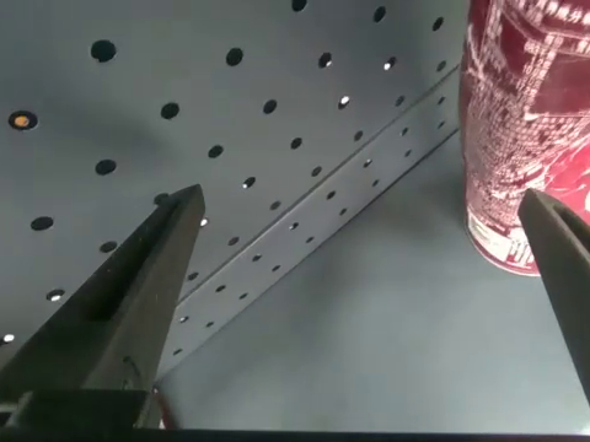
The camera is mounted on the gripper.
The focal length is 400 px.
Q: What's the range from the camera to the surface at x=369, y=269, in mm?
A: 224 millimeters
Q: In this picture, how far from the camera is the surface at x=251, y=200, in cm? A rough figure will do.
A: 17 centimeters
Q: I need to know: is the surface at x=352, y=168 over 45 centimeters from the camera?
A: nope
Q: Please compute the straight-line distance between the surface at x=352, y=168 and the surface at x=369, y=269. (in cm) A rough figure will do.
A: 6 centimeters
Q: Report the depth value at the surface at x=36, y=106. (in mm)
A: 99 millimeters
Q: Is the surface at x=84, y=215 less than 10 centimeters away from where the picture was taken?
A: nope
